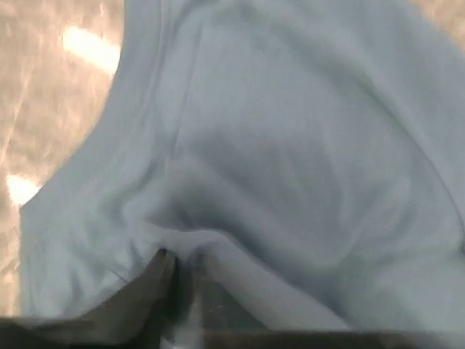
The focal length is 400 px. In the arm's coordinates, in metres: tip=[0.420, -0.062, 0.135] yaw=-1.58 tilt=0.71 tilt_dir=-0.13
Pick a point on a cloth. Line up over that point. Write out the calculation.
Cloth: at (294, 134)
Spot straight below the gripper: (175, 201)
Error right in the image ≈ 0.080 m
Error up in the image ≈ 0.044 m
Image right, in the arm's axes = (cos(yaw), sin(yaw)) = (cos(-1.58), sin(-1.58)) = (-0.009, -1.000)
Image up, in the arm's axes = (-sin(yaw), cos(yaw)) = (1.000, -0.009)
Move = error right × image right + error up × image up = 0.080 × (-0.009, -1.000) + 0.044 × (1.000, -0.009) = (0.043, -0.080) m
New position = tip + move = (0.420, -0.062) + (0.043, -0.080) = (0.463, -0.142) m
Length of the move = √(0.043² + (-0.080)²) = 0.091 m
Lined up to begin with (within 0.02 m)? 0.091 ≥ 0.02, so no
